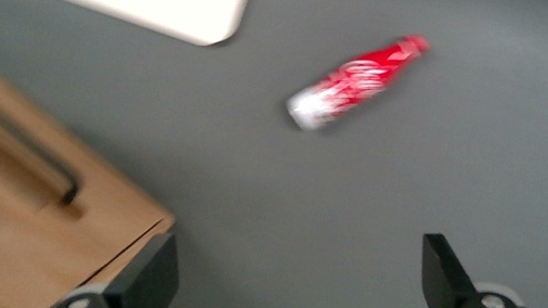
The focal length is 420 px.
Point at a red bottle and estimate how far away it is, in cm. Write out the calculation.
Location: (357, 80)
Endpoints: (349, 62), (369, 96)
Span in the image = sqrt((369 - 349)^2 + (96 - 62)^2) = 39 px
Real span: about 5.2 cm
Depth = focal length * real span / span in the image = 420 * 5.2 / 39 = 56.0 cm
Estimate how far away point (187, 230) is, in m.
0.61
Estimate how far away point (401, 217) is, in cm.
59.4
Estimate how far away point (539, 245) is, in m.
0.59
